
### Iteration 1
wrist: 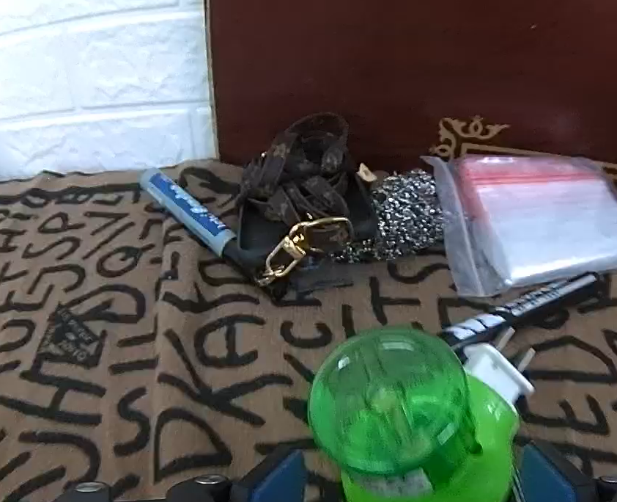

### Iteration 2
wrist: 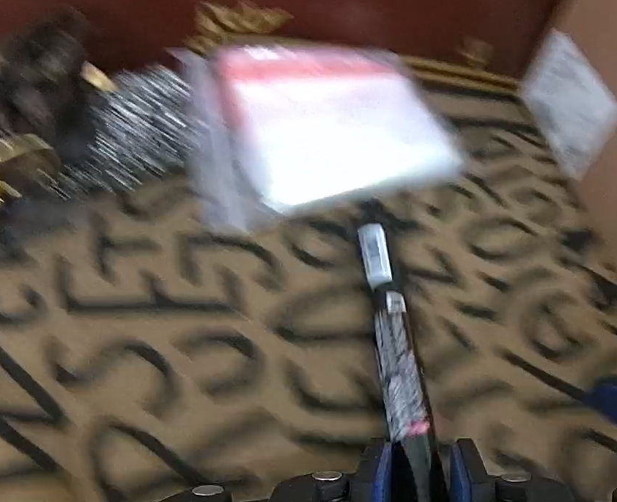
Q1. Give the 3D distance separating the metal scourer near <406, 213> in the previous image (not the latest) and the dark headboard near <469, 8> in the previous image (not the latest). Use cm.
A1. Around 13.9 centimetres, point to point.

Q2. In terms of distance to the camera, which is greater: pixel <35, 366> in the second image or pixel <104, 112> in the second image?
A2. Pixel <104, 112> in the second image, by depth.

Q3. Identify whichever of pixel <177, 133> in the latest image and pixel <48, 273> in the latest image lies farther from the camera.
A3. That's pixel <177, 133> in the latest image.

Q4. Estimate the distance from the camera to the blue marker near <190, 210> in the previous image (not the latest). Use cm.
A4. Around 31.3 centimetres.

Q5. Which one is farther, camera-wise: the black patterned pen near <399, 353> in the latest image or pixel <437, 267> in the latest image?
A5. That's pixel <437, 267> in the latest image.

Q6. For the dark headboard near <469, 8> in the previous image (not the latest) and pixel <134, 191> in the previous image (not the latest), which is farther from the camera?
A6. The more distant is pixel <134, 191> in the previous image (not the latest).

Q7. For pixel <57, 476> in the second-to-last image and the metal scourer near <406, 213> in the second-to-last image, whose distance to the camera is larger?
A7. The metal scourer near <406, 213> in the second-to-last image, by depth.

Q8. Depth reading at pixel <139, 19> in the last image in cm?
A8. Close to 26.8 centimetres.

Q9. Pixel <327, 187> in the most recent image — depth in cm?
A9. Estimated at 22.4 centimetres.

